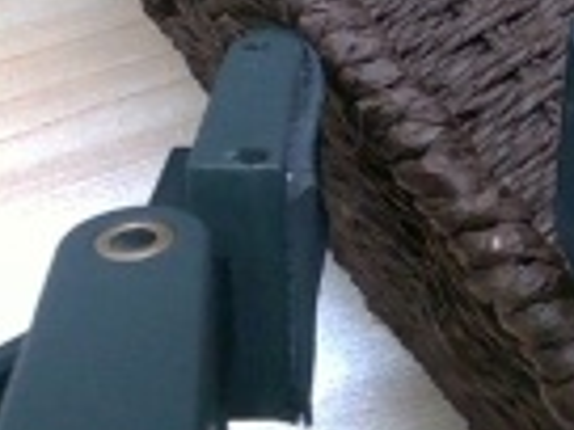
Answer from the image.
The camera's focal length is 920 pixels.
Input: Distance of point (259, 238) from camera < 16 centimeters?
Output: yes
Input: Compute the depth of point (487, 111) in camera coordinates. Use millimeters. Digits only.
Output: 193
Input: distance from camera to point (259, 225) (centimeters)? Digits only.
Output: 8.0
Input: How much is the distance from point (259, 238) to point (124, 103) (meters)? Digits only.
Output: 0.158
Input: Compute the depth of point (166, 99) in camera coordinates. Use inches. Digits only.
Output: 9.0
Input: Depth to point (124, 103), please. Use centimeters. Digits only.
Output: 23.1
